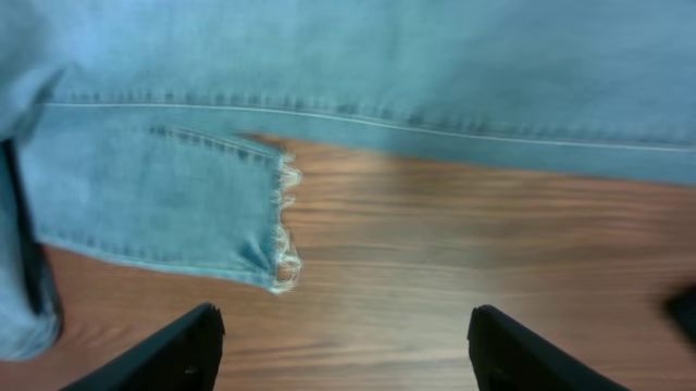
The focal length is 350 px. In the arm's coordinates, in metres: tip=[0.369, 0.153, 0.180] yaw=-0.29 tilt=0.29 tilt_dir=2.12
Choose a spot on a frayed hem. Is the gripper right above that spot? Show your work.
Frayed hem: pixel (282, 235)
Going straight down, the gripper lands at: (399, 183)
Gap right in the image ~ -0.101 m
Gap up in the image ~ -0.051 m
Image right, in the arm's axes = (cos(yaw), sin(yaw)) = (cos(-0.29), sin(-0.29)) = (0.958, -0.286)
Image up, in the arm's axes = (-sin(yaw), cos(yaw)) = (0.286, 0.958)
Move = gap right * image right + gap up * image up = -0.101 * (0.958, -0.286) + (-0.051) * (0.286, 0.958) = (-0.111, -0.020) m
Target = tip + move = (0.369, 0.153) + (-0.111, -0.020) = (0.258, 0.133) m
Length of the move = sqrt((-0.111)**2 + (-0.020)**2) = 0.113 m
Lined up (within 0.02 m)? 0.113 >= 0.02, so no
